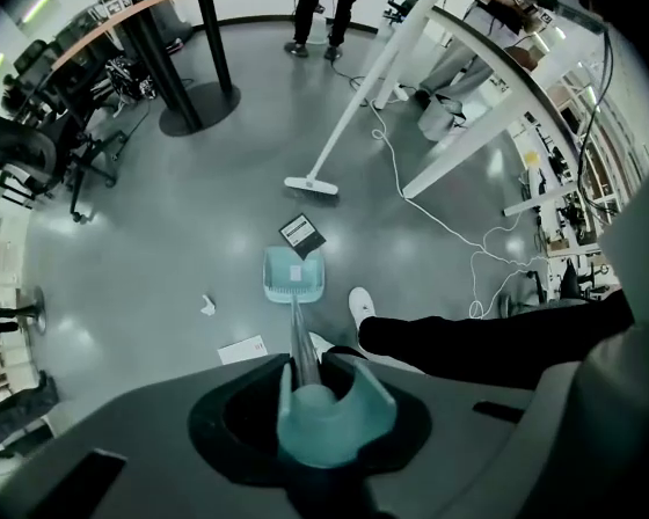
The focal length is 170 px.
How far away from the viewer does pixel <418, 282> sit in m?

The depth is 0.874 m.

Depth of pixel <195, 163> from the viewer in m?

0.747 m from the camera.

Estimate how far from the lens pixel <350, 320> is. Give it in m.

0.778 m.

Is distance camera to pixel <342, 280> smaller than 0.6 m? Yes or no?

no

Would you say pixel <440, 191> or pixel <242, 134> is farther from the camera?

Pixel <440, 191> is the farther one.

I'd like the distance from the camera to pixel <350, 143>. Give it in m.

Estimated at 0.930 m.

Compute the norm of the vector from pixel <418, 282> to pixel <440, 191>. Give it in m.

About 0.621 m apart.

